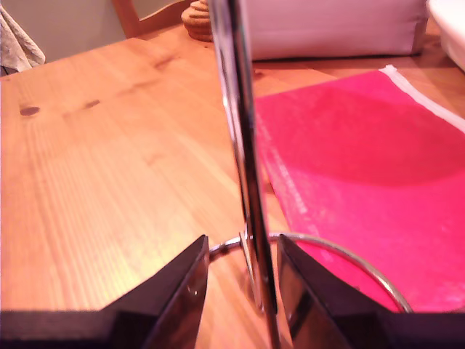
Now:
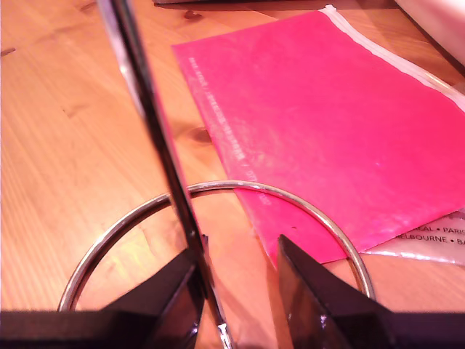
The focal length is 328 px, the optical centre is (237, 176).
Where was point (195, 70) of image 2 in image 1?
[261, 125]
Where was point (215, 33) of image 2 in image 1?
[276, 90]
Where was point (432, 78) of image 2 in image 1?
out of view
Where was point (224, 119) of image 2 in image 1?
[287, 173]
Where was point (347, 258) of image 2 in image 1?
hidden
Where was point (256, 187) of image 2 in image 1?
[317, 242]
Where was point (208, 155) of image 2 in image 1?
[272, 207]
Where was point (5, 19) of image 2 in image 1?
[90, 72]
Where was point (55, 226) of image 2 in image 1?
[138, 267]
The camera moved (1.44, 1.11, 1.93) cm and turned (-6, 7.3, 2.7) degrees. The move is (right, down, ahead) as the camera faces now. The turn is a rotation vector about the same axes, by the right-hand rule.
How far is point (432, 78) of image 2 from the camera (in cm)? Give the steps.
Match in image 1: out of view, so can't triangulate
Depth by eye ≈ 24.5 cm
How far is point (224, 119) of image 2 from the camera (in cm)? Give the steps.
Match in image 1: (287, 173)
Lens distortion: small
With the camera's turn undone = (287, 173) rotated by (6, -7.3, -2.7) degrees = (244, 137)
Shift in x = 244 - 224 = 20 px
Pixels from centre = 244 - 237 = 7 px
Depth = (focal length * move right - pixels from centre * move ahead) / shift = (328 * 1.44 - 7 * 1.93) / 20 = (472.32 - 13.51) / 20 = 458.81 / 20 = 22.9 cm
